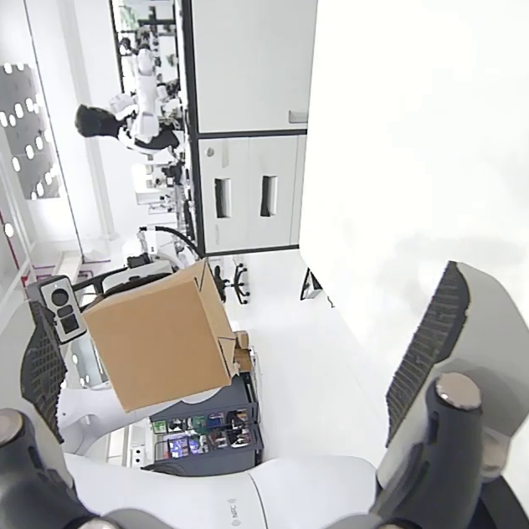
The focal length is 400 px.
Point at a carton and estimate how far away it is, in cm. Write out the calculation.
Pixel: (158, 341)
Edges: (147, 284), (190, 395)
Size in pixels = √((190 − 147)² + (395 − 284)²) = 119 px
Physical size ≈ 8.4 cm
Distance = focal length × physical size ÷ size in pixels = 400 × 8.4 ÷ 119 = 28.2 cm
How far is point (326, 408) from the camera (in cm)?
315.4
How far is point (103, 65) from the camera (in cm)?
608.1
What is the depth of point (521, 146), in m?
0.318
